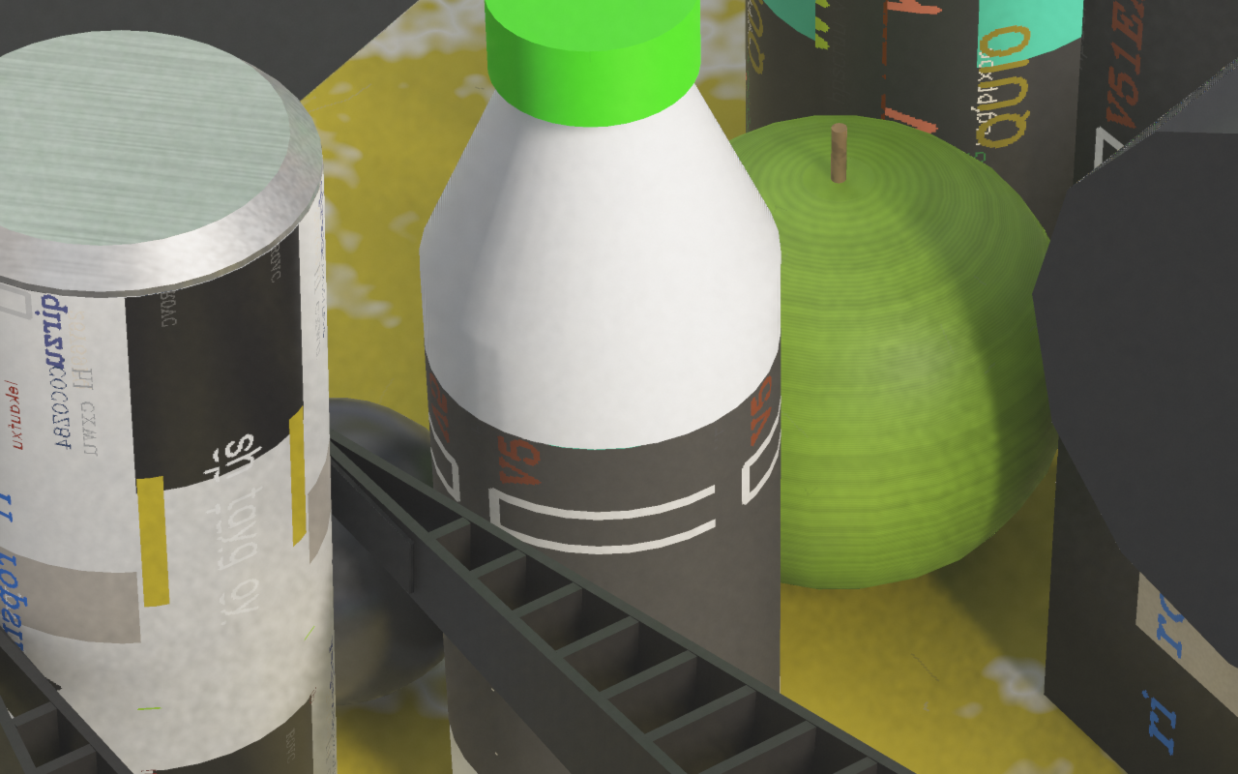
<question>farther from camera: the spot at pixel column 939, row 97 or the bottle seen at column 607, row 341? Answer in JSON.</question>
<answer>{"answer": "spot at pixel column 939, row 97"}</answer>
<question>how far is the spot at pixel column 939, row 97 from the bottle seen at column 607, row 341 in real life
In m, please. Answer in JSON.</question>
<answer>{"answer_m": 0.154}</answer>
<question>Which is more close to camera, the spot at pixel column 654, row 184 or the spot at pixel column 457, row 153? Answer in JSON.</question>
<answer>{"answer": "spot at pixel column 654, row 184"}</answer>
